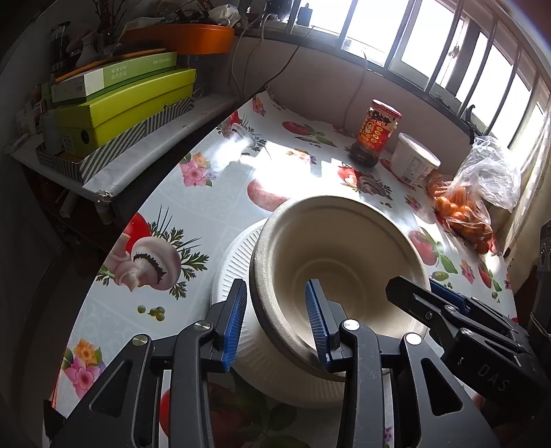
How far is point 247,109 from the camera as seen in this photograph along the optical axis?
36.4 cm

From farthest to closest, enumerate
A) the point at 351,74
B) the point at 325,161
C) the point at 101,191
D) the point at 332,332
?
the point at 351,74 > the point at 325,161 > the point at 101,191 > the point at 332,332

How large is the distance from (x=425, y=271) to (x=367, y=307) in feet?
0.184

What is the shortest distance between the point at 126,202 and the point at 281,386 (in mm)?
327

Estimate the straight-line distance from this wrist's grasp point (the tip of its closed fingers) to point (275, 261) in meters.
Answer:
0.016

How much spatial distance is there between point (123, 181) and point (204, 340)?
270 millimetres

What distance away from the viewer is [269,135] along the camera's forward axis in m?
0.375

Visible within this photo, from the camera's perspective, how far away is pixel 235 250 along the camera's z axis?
0.550 feet

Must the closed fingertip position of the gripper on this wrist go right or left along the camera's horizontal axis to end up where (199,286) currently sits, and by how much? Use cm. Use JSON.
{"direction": "left", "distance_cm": 6.4}

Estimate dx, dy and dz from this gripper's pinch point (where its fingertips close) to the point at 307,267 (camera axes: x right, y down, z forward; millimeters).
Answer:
(27, -6, 37)

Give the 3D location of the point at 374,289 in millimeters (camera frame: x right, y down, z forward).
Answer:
(84, 49, 160)

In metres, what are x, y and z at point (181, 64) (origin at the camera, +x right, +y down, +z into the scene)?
(-0.206, -0.372, 0.328)

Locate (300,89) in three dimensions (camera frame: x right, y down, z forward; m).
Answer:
(0.072, -0.386, 0.482)

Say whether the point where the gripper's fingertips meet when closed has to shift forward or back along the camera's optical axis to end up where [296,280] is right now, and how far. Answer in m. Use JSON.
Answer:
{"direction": "forward", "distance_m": 0.029}

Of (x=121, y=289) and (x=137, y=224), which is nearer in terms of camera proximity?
(x=121, y=289)

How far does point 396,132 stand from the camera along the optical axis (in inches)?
19.44

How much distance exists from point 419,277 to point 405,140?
361 mm

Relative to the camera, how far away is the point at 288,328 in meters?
0.094

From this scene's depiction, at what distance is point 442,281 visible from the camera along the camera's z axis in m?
0.241

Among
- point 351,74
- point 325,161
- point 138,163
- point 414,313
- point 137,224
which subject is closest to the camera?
point 414,313

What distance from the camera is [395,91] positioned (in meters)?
0.418

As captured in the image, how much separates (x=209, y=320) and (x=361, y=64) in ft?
2.064

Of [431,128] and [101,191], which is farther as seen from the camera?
[431,128]

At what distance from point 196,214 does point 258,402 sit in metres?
0.189

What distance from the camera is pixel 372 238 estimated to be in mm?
163

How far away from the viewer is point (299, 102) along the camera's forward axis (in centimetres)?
50.8
